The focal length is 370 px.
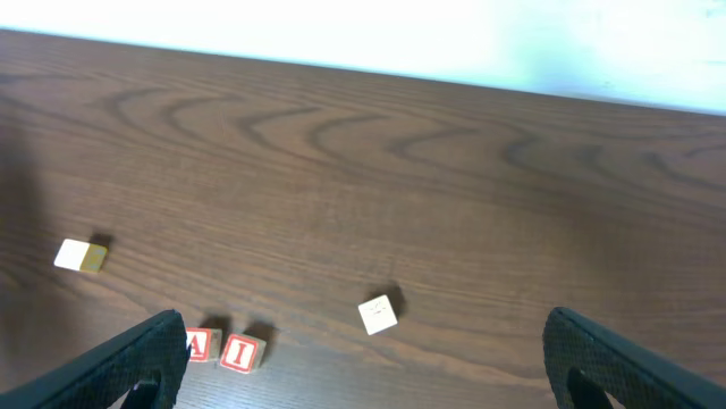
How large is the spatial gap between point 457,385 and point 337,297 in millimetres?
150

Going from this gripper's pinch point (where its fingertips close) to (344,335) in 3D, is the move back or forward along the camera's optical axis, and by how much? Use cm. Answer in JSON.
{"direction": "forward", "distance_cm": 29.4}

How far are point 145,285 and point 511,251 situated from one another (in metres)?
0.414

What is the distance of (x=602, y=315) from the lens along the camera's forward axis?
0.379 metres

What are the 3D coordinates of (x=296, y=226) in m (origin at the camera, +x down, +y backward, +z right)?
(0.028, -0.430, -0.073)

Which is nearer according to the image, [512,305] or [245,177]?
[512,305]

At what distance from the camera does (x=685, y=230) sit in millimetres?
402

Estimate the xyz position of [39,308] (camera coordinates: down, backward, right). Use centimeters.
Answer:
(12.0, -41.5, -36.5)

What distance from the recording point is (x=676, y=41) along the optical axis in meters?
0.391

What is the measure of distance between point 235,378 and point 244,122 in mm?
306

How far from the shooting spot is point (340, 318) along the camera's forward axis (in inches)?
15.52

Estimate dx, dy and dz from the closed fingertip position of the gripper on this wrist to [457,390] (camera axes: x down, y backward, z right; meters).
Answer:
(0.152, -0.270, 0.098)

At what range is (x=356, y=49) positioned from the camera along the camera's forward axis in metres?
0.490

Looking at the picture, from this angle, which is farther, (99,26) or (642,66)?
(99,26)

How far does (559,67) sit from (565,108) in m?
0.051

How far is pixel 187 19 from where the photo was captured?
1.662 feet

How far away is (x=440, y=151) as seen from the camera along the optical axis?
0.452m

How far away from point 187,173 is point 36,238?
0.195 metres

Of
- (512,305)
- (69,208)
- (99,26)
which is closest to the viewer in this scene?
(512,305)

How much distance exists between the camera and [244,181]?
17.85 inches

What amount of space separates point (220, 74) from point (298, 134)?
0.152 m

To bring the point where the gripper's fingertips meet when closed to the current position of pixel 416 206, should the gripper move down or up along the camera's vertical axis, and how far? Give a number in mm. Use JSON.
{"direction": "up", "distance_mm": 31}

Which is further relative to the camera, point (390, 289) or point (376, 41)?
point (376, 41)

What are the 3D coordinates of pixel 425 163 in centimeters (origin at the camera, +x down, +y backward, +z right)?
(-4.8, -44.8, 8.1)

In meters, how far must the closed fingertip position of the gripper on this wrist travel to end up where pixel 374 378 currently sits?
0.314

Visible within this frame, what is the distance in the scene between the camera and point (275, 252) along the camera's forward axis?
42.2cm

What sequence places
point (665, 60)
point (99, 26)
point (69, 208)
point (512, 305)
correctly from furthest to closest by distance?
point (99, 26), point (69, 208), point (665, 60), point (512, 305)
